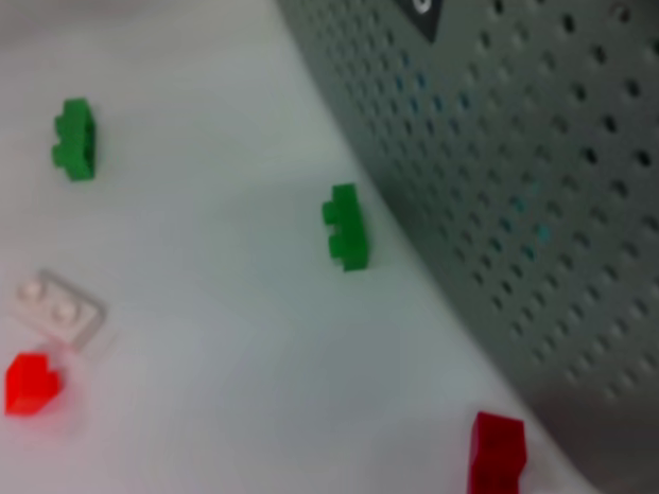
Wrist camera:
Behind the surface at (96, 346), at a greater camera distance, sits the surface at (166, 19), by nine centimetres.
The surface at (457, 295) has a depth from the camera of twenty-two centimetres.
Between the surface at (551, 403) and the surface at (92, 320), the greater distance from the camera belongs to the surface at (92, 320).
